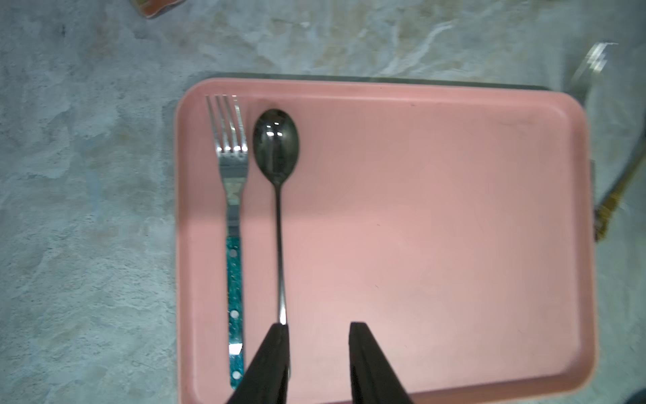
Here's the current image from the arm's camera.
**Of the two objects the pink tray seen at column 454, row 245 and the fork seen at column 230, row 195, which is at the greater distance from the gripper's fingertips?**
The pink tray

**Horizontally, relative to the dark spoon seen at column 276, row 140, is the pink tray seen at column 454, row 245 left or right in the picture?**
Right

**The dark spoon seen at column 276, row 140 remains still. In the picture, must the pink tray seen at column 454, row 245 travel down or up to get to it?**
Up

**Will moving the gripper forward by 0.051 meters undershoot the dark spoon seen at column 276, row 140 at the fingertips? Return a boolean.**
True

